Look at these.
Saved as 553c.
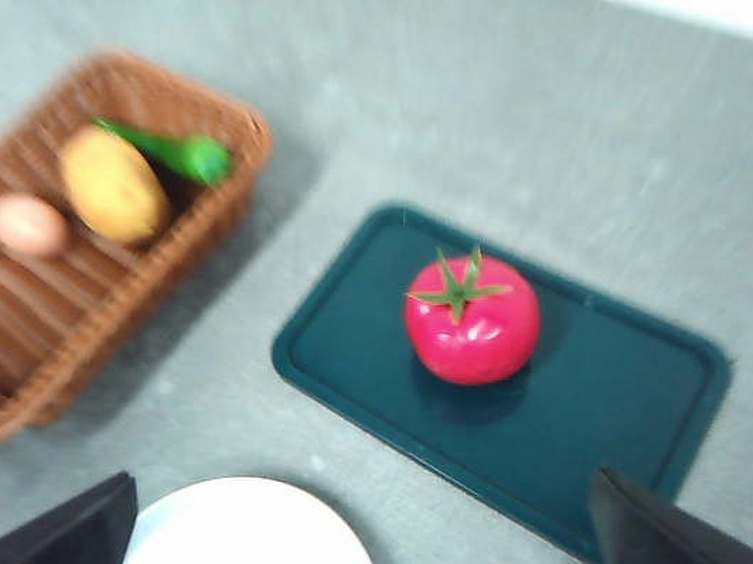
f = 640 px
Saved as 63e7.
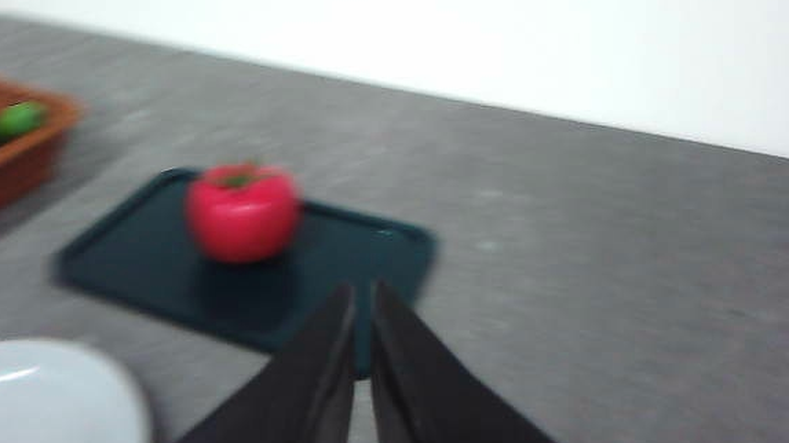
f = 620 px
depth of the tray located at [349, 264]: 482 millimeters
